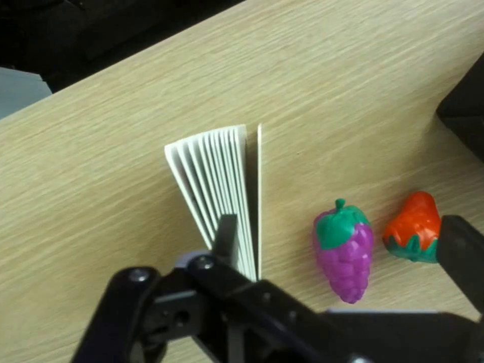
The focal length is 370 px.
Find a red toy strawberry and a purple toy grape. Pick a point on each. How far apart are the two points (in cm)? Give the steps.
Red toy strawberry: pixel (415, 224), depth ≈ 25.7 cm
Purple toy grape: pixel (345, 257), depth ≈ 25.0 cm
Gap across the image ≈ 5.5 cm
Depth gap = 25.7 - 25.0 = 0.7 cm
Total distance = √(gap across the image² + depth gap²) = √(5.5² + 0.7²) = 5.5 cm
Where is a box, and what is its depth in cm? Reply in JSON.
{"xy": [478, 105], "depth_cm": 22.6}
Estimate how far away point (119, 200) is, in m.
0.284
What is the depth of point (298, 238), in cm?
29.4
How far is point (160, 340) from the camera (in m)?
0.111
